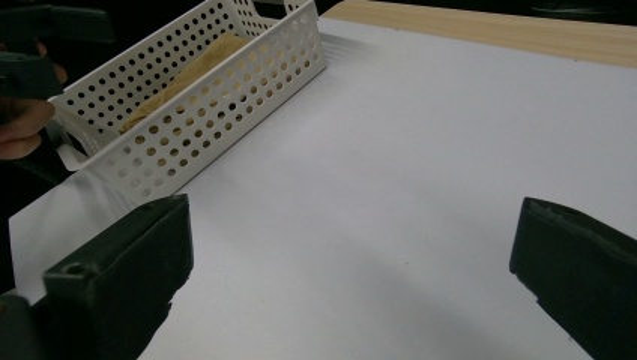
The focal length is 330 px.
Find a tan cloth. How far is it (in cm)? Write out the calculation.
Position in the image: (229, 42)
Edges: (131, 114), (238, 36)
Apparent span = √((238 - 131)² + (114 - 36)²) = 132 px
Real span ≈ 18.7 cm
Distance = focal length × real span / apparent span = 330 × 18.7 / 132 = 46.8 cm
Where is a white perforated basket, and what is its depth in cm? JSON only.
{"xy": [146, 161], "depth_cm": 30.4}
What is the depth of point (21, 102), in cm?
26.0
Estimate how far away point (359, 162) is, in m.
0.289
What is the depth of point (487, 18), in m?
0.407
